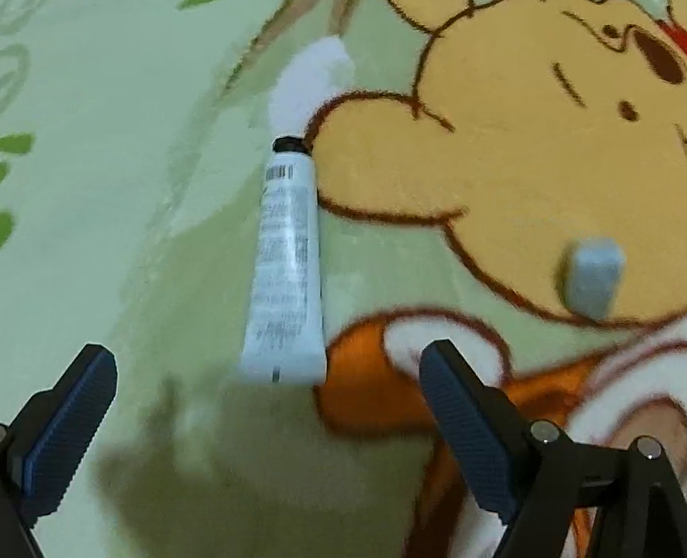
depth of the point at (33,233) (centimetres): 18.5
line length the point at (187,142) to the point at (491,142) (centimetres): 16.3
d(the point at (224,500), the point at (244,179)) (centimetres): 15.2
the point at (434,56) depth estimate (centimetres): 22.1
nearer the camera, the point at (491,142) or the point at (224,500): point at (224,500)
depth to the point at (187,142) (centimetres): 20.3
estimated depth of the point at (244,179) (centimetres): 19.8
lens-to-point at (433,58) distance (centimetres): 22.0
